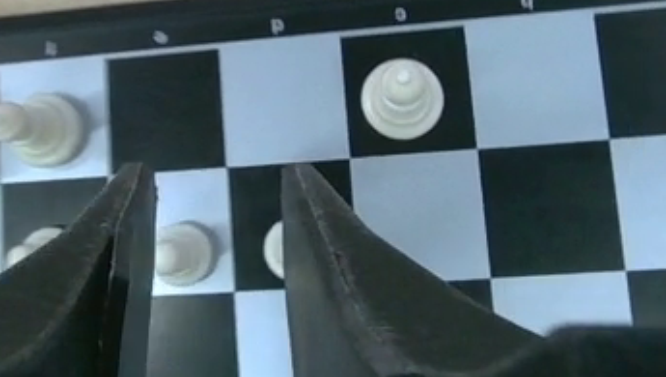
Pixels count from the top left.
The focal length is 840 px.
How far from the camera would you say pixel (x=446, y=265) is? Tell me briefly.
Pixel (x=446, y=265) appears at a camera distance of 21 cm.
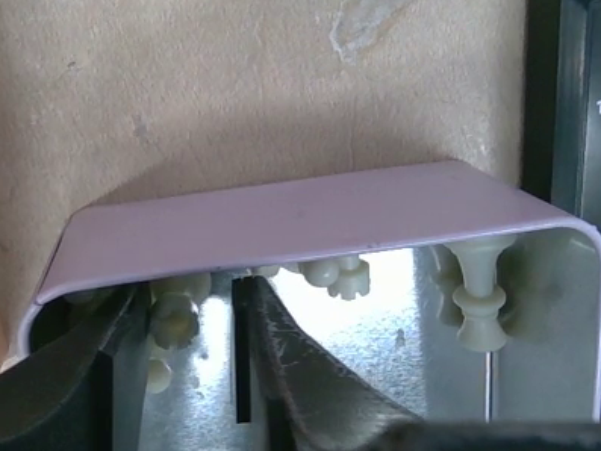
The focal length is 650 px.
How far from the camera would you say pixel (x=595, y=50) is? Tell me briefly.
Pixel (x=595, y=50) appears at a camera distance of 16 cm.
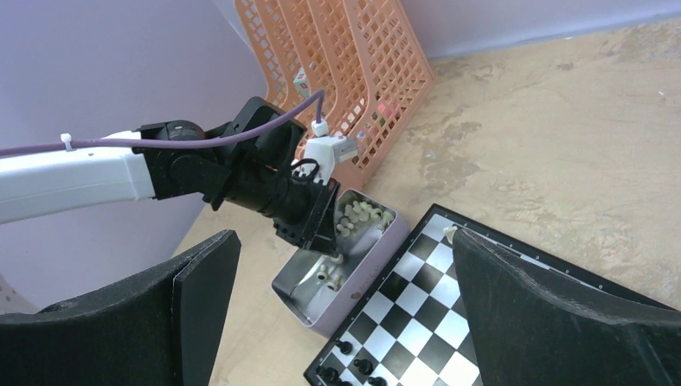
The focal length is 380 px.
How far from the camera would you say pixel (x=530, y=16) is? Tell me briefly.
Pixel (x=530, y=16) appears at a camera distance of 62 cm.
